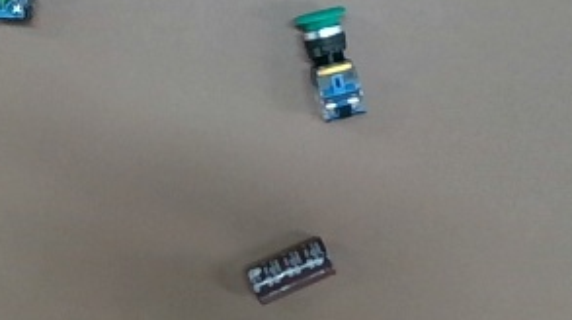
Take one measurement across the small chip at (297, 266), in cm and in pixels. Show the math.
True size: about 6.2 cm
Edge pixels: (250, 287), (327, 253)
Apparent size = sqrt((327 - 250)^2 + (287 - 253)^2) = 84 px
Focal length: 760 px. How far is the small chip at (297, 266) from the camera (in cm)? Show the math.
Distance from the camera = focal length * true size / apparent size = 760 * 6.2 / 84 = 56.1 cm
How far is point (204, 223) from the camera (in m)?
0.579
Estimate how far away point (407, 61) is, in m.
0.561
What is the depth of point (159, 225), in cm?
58.0
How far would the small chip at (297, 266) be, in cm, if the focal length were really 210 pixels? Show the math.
Distance from the camera = focal length * true size / apparent size = 210 * 6.2 / 84 = 15.5 cm
